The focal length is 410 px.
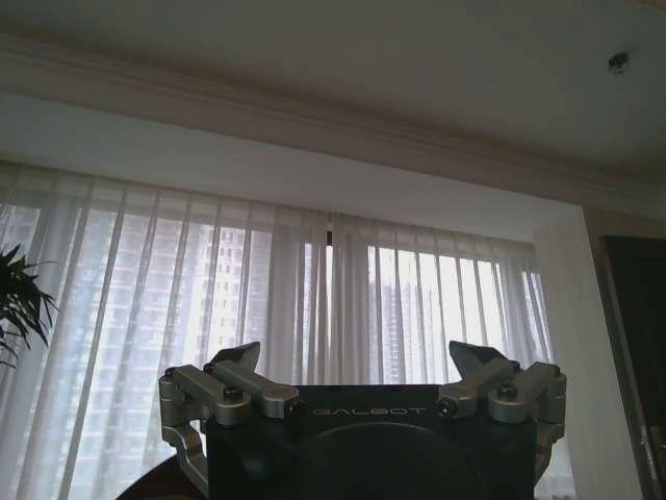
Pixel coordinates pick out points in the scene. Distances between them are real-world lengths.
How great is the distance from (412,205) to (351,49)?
1.113m

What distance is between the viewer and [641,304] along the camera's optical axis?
2149mm

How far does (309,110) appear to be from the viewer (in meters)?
1.970

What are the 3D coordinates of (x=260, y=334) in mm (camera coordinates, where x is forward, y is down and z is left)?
(2448, 482, 442)

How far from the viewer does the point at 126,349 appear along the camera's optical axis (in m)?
2.199

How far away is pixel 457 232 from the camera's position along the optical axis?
321.6cm

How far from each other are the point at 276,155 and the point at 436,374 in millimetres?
1799

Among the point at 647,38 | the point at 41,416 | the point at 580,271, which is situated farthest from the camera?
the point at 580,271

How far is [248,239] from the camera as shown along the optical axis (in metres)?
2.617

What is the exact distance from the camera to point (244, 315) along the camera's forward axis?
2465 mm

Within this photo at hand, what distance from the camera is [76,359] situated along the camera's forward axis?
83.09 inches

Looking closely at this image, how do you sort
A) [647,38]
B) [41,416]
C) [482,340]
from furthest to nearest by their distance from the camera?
[482,340] → [41,416] → [647,38]

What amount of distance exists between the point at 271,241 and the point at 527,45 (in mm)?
1744

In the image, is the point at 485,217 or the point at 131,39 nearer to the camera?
the point at 131,39

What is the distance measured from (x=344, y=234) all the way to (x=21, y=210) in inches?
75.44

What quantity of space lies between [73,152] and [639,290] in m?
3.020

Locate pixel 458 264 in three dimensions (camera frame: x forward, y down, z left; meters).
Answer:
(3.117, 0.076, -0.937)

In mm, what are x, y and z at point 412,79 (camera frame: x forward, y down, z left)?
(1821, -774, -345)

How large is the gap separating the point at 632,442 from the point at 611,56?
1.813 meters

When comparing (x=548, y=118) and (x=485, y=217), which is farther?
(x=485, y=217)

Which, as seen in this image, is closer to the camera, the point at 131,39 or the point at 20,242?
the point at 131,39

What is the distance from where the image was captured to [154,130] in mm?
1820

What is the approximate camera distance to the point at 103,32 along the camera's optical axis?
1.601 metres
